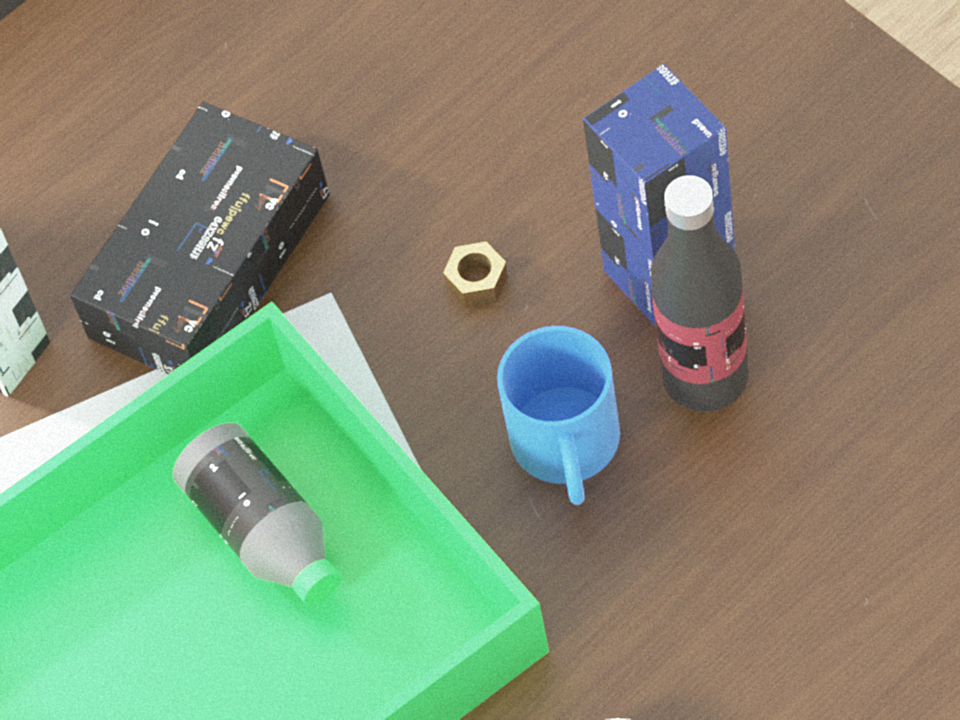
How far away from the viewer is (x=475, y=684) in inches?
84.23

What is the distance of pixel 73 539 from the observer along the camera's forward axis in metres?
2.26

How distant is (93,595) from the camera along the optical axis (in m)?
2.23

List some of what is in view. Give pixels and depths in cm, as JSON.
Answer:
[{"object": "bottle", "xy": [698, 304], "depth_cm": 213.4}, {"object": "box", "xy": [642, 169], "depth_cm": 212.8}]

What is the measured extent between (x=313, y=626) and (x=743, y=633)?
0.948 feet

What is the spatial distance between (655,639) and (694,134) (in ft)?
1.10

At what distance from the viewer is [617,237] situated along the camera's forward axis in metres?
2.25

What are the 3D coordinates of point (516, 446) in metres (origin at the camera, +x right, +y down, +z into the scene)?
(0.025, 0.059, 2.228)

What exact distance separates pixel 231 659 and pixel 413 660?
0.405 ft

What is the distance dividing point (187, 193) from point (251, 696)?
372 millimetres

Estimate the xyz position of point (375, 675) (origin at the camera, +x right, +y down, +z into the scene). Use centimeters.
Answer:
(-7.0, 21.0, 218.1)

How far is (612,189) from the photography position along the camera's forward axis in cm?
219.0

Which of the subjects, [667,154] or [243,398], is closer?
[667,154]

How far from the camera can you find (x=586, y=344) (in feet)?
7.24

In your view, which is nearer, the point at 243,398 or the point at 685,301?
the point at 685,301

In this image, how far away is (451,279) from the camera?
2308mm

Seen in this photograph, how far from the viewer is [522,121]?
2392 millimetres
